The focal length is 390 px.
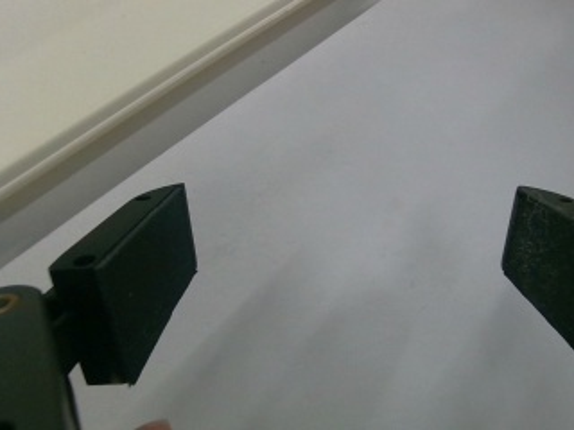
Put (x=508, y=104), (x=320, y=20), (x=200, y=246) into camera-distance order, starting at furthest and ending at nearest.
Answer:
(x=320, y=20) > (x=508, y=104) > (x=200, y=246)

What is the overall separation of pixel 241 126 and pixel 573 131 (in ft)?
0.47

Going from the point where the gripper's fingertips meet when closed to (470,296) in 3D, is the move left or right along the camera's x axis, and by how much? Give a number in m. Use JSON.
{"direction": "right", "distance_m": 0.047}

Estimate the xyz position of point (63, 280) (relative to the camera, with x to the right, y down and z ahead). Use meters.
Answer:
(-0.038, 0.011, 0.070)

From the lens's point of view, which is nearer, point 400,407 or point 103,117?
point 400,407

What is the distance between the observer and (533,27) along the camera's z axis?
0.19 meters

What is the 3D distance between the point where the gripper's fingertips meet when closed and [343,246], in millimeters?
36

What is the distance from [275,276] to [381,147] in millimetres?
71

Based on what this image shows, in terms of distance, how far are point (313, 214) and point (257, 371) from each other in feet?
0.19

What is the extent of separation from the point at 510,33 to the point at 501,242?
128 mm

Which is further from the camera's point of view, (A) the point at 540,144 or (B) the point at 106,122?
(B) the point at 106,122

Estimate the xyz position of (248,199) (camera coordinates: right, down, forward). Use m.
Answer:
(-0.014, -0.006, 0.153)

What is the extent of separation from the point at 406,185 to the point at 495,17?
0.13m

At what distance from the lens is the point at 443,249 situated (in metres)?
0.13

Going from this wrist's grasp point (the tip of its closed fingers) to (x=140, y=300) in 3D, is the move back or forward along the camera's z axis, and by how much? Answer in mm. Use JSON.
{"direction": "back", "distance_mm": 26}

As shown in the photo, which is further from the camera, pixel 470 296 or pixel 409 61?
pixel 409 61

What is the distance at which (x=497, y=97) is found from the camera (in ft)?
0.56

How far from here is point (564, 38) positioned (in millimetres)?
188

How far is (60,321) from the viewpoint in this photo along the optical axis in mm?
70

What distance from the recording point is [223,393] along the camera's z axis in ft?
0.39

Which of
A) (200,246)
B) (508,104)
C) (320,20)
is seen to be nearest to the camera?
(200,246)

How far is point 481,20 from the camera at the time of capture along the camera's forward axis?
199 millimetres

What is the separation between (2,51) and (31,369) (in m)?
0.22

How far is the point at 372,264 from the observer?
0.440 ft

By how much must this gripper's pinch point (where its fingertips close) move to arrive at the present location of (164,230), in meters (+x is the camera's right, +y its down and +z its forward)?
(-0.042, 0.008, -0.016)

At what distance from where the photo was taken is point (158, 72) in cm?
19.4

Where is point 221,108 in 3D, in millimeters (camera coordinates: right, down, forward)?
(-29, -48, 179)
